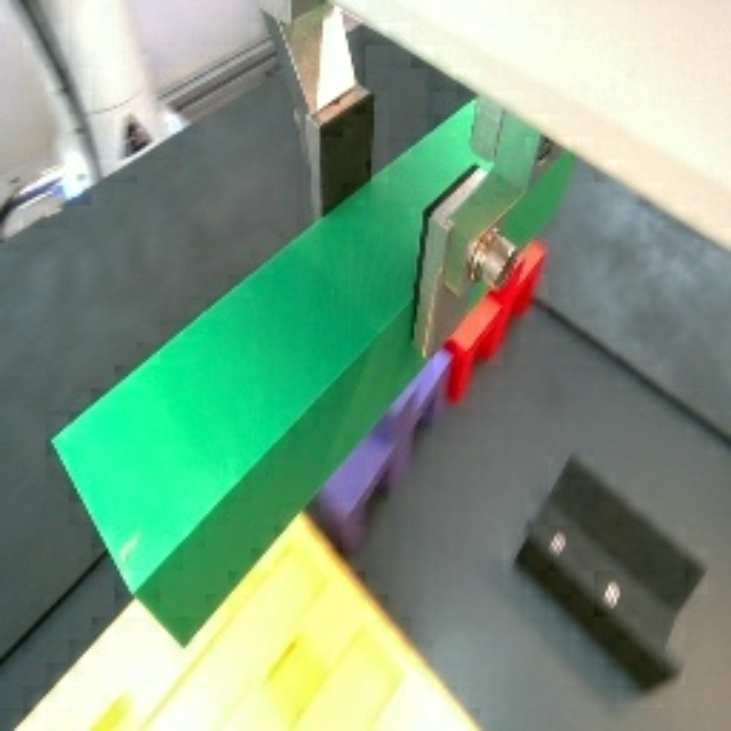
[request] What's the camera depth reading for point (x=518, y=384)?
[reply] Around 495 millimetres
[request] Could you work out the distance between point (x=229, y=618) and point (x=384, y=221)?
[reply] Around 265 millimetres
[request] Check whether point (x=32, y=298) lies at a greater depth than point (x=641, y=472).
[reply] No
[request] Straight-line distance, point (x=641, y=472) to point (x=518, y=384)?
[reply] Around 134 millimetres
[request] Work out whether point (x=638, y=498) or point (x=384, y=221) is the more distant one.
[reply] Point (x=638, y=498)
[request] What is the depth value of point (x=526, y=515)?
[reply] Around 421 millimetres
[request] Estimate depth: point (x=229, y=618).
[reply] Around 328 millimetres
